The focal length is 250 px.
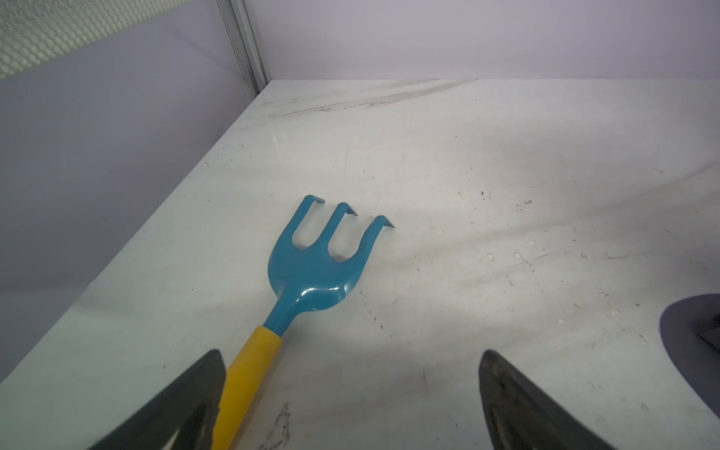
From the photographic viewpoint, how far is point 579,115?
10.82 inches

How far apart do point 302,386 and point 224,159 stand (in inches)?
9.43

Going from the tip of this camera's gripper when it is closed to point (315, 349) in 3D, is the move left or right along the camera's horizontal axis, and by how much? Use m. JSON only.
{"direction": "left", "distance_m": 0.023}

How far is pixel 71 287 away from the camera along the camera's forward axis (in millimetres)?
225

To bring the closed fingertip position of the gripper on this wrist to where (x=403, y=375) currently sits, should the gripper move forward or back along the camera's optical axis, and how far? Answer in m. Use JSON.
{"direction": "forward", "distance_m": 0.043}

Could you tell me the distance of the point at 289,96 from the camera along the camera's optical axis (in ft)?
1.218

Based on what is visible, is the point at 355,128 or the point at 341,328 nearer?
the point at 341,328

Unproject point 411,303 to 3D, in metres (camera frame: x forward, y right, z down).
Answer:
(0.163, 0.037, 0.050)

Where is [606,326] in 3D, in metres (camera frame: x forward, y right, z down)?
(0.144, 0.144, 0.056)

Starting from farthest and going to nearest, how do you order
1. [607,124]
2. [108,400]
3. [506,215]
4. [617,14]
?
[617,14]
[607,124]
[506,215]
[108,400]

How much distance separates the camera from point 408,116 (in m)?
0.307

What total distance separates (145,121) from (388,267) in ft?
0.986

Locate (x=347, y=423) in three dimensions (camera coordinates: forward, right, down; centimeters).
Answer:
(12.8, -0.4, 9.6)

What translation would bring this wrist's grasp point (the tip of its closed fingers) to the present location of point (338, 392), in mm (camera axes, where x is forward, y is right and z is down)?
(41, -9, 36)

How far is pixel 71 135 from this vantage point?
0.217 meters

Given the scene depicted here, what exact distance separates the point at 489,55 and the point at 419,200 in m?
0.283

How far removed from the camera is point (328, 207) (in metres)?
0.223

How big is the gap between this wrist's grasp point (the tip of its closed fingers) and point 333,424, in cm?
5.7

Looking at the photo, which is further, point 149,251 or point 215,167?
point 215,167

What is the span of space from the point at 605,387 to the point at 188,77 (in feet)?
1.528

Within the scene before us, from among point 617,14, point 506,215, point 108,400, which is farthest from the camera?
point 617,14

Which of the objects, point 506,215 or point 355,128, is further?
point 355,128

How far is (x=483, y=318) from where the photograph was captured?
0.501 feet

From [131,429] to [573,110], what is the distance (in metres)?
0.407

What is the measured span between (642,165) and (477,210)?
0.157m

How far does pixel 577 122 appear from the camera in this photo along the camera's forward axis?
26.8 cm

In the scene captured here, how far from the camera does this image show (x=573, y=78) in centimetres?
35.4
